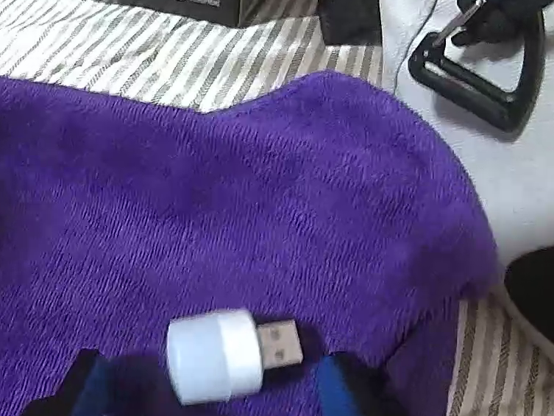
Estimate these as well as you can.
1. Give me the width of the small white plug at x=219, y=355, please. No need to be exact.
22 millimeters.
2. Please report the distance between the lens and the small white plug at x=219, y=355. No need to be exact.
108 millimeters.
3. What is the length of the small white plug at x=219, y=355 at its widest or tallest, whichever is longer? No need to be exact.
36 millimeters.
